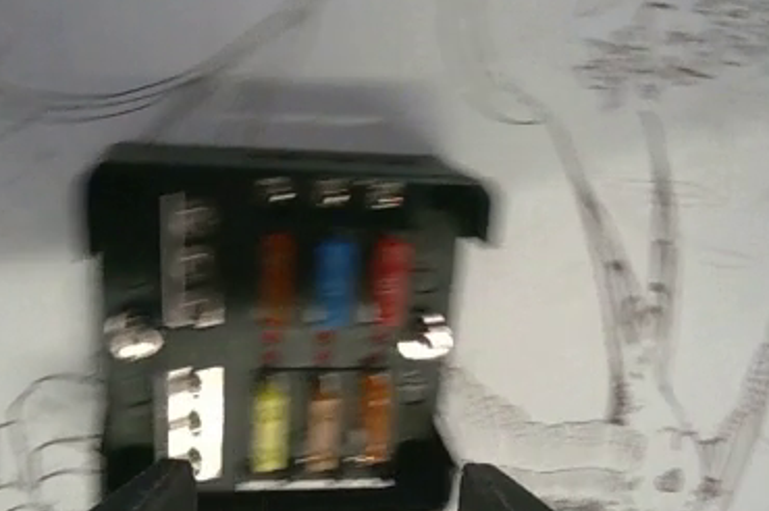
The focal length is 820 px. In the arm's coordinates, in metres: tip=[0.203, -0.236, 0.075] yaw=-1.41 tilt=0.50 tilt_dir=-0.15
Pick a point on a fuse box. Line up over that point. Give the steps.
Fuse box: pixel (275, 323)
Where the gripper would land: (274, 379)
Gap right in the image ≈ 0.001 m
Gap up in the image ≈ 0.013 m
Image right, in the arm's axes = (cos(yaw), sin(yaw)) = (cos(-1.41), sin(-1.41)) = (0.160, -0.987)
Image up, in the arm's axes = (-sin(yaw), cos(yaw)) = (0.987, 0.160)
Move = gap right × image right + gap up × image up = 0.001 × (0.160, -0.987) + 0.013 × (0.987, 0.160) = (0.013, 0.001) m
Goal = tip + move = (0.203, -0.236) + (0.013, 0.001) = (0.216, -0.235) m
Distance to move = √(0.013² + 0.001²) = 0.013 m
Already lined up (within 0.02 m)? 0.013 < 0.02, so yes
